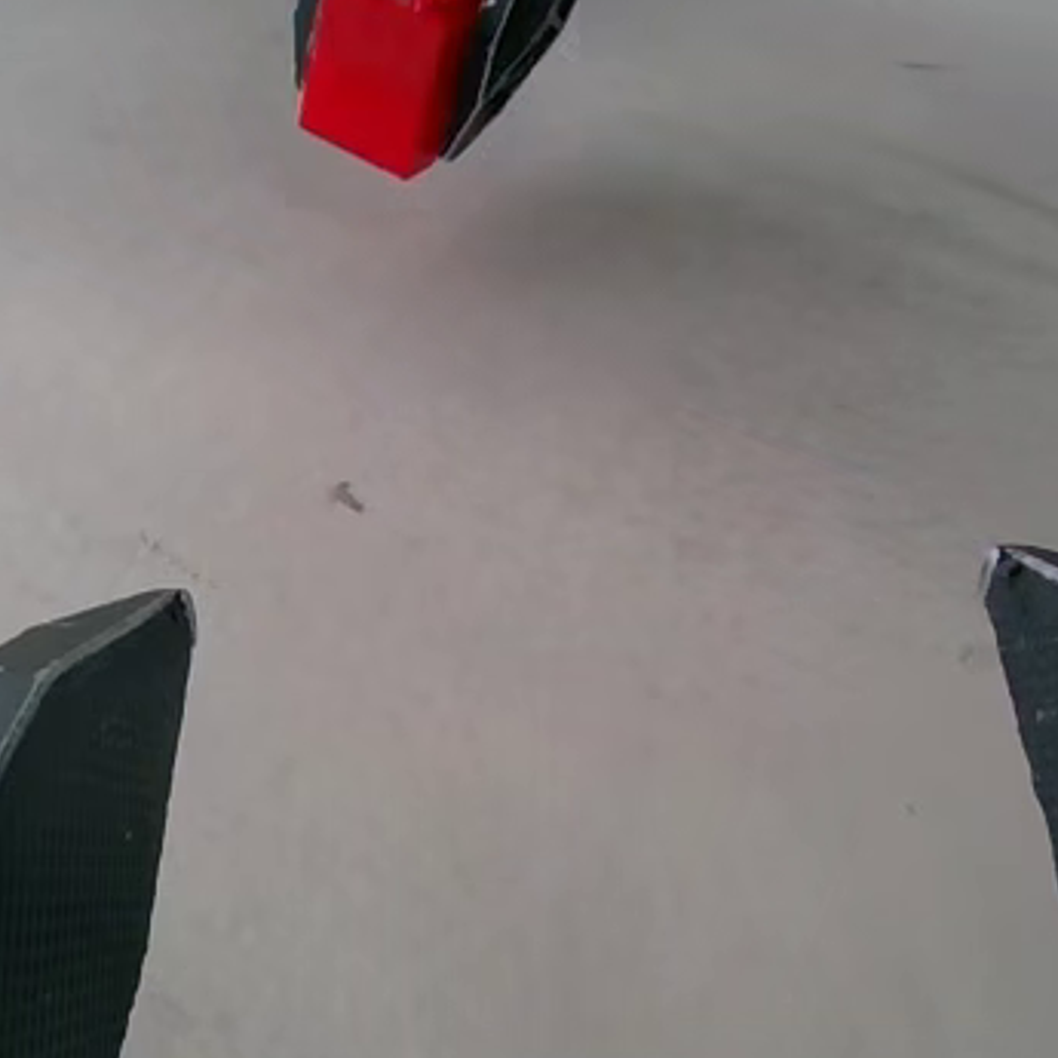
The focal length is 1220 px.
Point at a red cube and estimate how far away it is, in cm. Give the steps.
Pixel: (397, 23)
Endpoints: (313, 36), (458, 74)
Size in pixels = √((458 - 313)² + (74 - 36)²) = 150 px
True size ≈ 3.2 cm
Depth = focal length · true size / size in pixels = 1220 · 3.2 / 150 = 26.0 cm
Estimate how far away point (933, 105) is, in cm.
37.7
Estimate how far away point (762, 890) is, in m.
0.18
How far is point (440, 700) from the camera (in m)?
0.20
